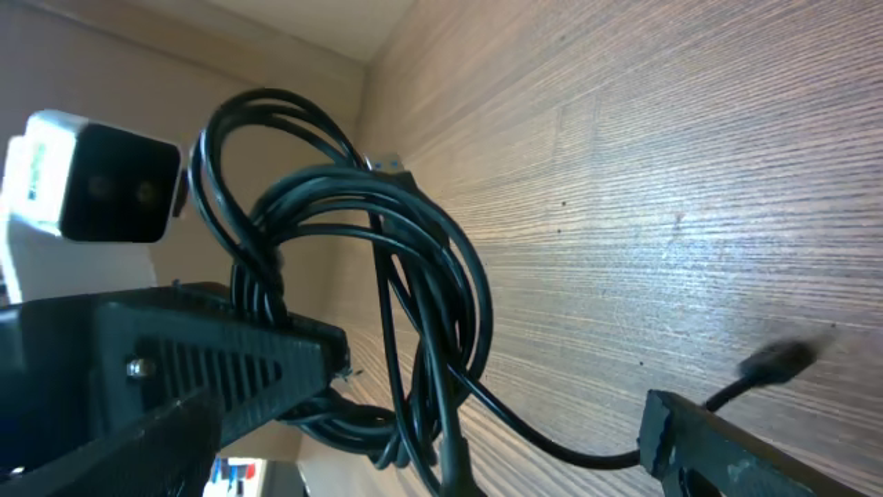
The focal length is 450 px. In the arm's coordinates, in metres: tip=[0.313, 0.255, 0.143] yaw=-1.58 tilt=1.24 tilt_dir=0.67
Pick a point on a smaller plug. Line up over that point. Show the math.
Smaller plug: at (777, 362)
Where the gripper would land: (805, 424)
Gap right in the image ~ -0.004 m
Gap up in the image ~ 0.023 m
Image right, in the arm's axes = (cos(yaw), sin(yaw)) = (cos(-1.58), sin(-1.58)) = (-0.009, -1.000)
Image up, in the arm's axes = (-sin(yaw), cos(yaw)) = (1.000, -0.009)
Move = gap right * image right + gap up * image up = -0.004 * (-0.009, -1.000) + 0.023 * (1.000, -0.009) = (0.023, 0.004) m
New position = tip + move = (0.313, 0.255) + (0.023, 0.004) = (0.336, 0.259) m
Length of the move = sqrt(0.023**2 + 0.004**2) = 0.023 m
Already lined up (within 0.02 m)? 0.023 >= 0.02, so no
